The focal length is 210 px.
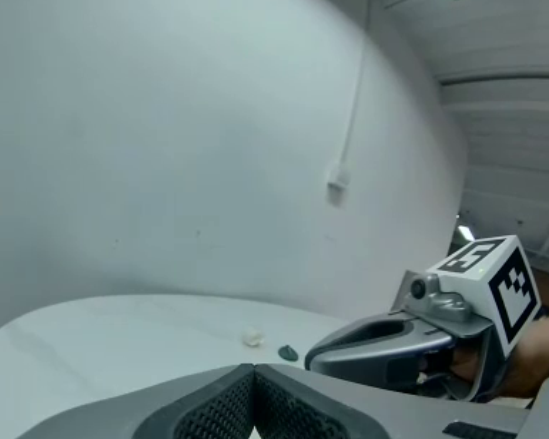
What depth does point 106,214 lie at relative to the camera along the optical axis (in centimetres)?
52.4

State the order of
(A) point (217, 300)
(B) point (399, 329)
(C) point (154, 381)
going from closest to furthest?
(B) point (399, 329) < (C) point (154, 381) < (A) point (217, 300)

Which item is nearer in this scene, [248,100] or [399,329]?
[399,329]

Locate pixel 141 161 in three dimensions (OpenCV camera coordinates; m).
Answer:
(-0.383, -0.184, 0.570)

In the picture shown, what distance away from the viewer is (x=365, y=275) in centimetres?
118.4

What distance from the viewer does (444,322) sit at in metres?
0.132

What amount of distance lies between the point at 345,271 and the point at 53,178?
1.244 m

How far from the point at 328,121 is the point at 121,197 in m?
0.841

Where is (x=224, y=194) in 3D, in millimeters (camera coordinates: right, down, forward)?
(-165, -86, 713)

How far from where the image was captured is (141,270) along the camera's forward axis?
58.7 cm

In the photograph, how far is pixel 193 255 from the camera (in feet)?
2.211

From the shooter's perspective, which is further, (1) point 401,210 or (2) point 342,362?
(1) point 401,210

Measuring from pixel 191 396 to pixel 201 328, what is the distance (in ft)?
1.678

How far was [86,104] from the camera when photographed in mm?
464

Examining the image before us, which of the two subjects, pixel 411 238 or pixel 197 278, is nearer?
pixel 197 278

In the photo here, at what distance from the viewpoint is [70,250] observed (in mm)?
468

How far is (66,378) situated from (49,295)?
0.438 metres

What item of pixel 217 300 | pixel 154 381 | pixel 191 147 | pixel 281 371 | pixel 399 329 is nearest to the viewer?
pixel 281 371

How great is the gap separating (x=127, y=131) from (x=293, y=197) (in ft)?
2.004

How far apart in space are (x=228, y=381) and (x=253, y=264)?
0.728 meters

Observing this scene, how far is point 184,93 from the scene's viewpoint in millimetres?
612

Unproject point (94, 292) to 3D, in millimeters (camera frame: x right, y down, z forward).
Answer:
(-555, 209, 505)

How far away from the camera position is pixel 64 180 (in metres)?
0.453
